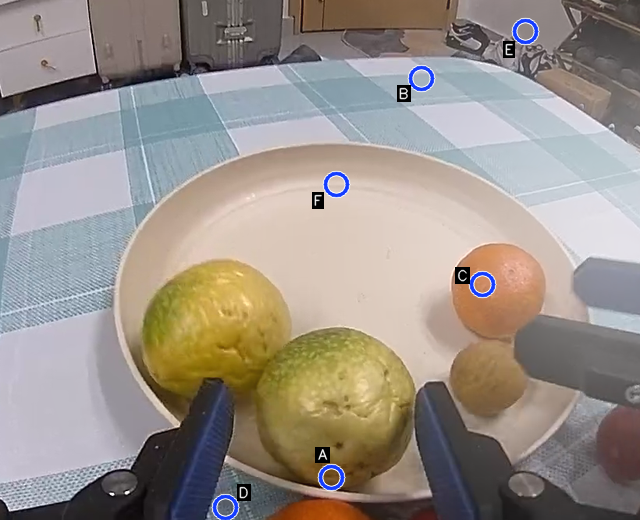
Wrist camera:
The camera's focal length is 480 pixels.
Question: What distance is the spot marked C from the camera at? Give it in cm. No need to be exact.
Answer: 22

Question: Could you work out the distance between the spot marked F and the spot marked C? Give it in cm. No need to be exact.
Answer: 13

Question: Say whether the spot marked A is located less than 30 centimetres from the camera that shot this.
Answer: Yes.

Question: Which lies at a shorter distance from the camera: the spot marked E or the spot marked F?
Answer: spot marked F

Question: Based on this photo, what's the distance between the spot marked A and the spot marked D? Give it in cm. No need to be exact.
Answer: 6

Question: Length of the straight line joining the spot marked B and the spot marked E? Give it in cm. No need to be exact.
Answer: 223

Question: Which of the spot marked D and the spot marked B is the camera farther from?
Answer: spot marked B

